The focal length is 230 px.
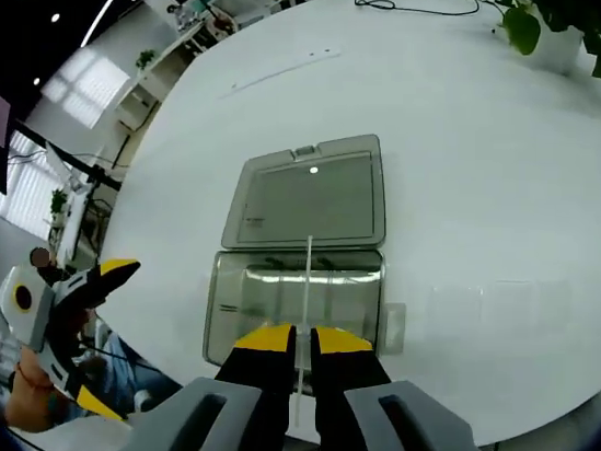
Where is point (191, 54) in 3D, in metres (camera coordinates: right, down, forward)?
(-1.953, -3.030, 2.932)

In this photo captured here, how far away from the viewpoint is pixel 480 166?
0.589 feet

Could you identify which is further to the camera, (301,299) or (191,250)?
(191,250)

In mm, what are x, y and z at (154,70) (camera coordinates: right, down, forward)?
(-2248, -2372, 2436)

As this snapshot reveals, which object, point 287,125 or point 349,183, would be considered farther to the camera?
point 287,125

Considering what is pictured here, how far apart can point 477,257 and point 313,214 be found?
159 millimetres

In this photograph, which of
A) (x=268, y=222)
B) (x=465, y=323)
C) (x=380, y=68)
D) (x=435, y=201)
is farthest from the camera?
(x=380, y=68)

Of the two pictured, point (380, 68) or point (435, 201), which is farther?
point (380, 68)

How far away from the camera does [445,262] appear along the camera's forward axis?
0.566 feet

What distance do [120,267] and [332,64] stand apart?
43.5 cm

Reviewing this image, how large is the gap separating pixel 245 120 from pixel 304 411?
0.43 m

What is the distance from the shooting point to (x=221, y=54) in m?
0.66

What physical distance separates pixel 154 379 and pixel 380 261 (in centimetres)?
88.9

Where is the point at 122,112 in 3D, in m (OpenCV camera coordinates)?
(-3.360, -2.115, 2.994)

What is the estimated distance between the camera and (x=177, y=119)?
0.55 m

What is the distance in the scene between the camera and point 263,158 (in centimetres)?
26.7

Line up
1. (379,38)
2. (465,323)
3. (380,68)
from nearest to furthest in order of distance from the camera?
(465,323) < (380,68) < (379,38)

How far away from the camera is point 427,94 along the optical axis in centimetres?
23.4

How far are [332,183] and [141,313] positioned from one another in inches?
15.72

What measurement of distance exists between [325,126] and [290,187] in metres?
0.11

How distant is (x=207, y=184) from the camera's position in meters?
0.35

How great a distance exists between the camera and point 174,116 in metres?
0.58

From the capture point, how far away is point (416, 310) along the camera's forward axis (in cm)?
17.0
